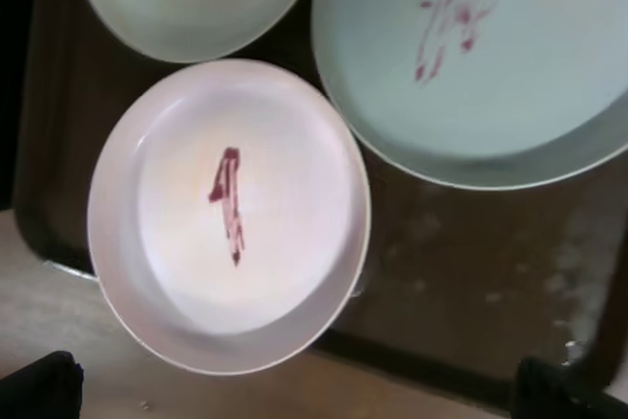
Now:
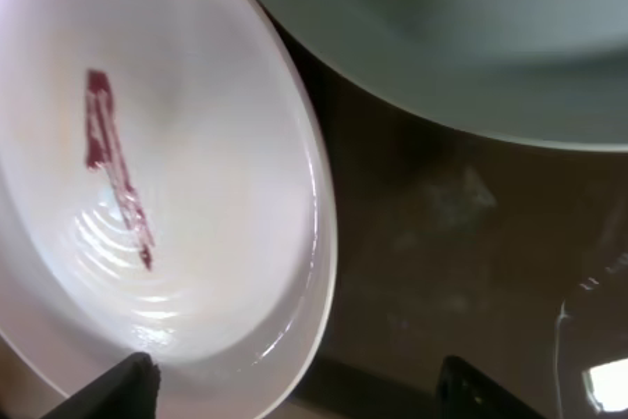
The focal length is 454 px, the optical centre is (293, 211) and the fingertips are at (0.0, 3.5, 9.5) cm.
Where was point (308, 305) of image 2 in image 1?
[343, 281]
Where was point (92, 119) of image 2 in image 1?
[221, 173]
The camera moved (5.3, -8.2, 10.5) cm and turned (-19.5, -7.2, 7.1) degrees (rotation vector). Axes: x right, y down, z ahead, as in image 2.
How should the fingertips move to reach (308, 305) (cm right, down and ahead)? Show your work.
In image 1: (343, 281)
Lens distortion: small
Without the rotation = (343, 281) rotated by (19.5, 7.2, -7.1) degrees = (402, 114)
Parallax in y = 114 - 305 = -191 px
Pixels from centre = 114 - 211 = -97 px
Depth = (focal length × move down - pixels from centre × move ahead) / parallax = (454 × (-8.2) - (-97) × 10.5) / (-191) = (-3722.8 - (-1018.5)) / (-191) = -2704.3 / (-191) = 14.2 cm
Right of the camera = (x - centre x) × depth / focal length = (308 - 293) × 14.2 / 454 = 0.5 cm
Down from the camera = (y - centre y) × depth / focal length = (305 - 211) × 14.2 / 454 = 2.9 cm
From the fingertips = (right, down, depth) - fingertips = (0.5, 2.9, 14.2) - (0.0, 3.5, 9.5) = (0.5, -0.6, 4.7) cm
Is that point where the fingertips would close? no
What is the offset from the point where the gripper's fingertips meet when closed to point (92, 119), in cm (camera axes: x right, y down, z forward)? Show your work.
In image 1: (221, 173)
Lens distortion: small
Without the rotation = (221, 173) rotated by (19.5, 7.2, -7.1) degrees = (261, 15)
Parallax in x = 261 - 92 = 169 px
Pixels from centre = 261 - 293 = -32 px
Depth = (focal length × move right - pixels from centre × move ahead) / parallax = (454 × 5.3 - (-32) × 10.5) / 169 = (2406.2 - (-336)) / 169 = 2742.2 / 169 = 16.2 cm
Right of the camera = (x - centre x) × depth / focal length = (92 - 293) × 16.2 / 454 = -7.2 cm
Down from the camera = (y - centre y) × depth / focal length = (119 - 211) × 16.2 / 454 = -3.3 cm
From the fingertips = (right, down, depth) - fingertips = (-7.2, -3.3, 16.2) - (0.0, 3.5, 9.5) = (-7.2, -6.8, 6.7) cm
Is that point where the fingertips would close? no
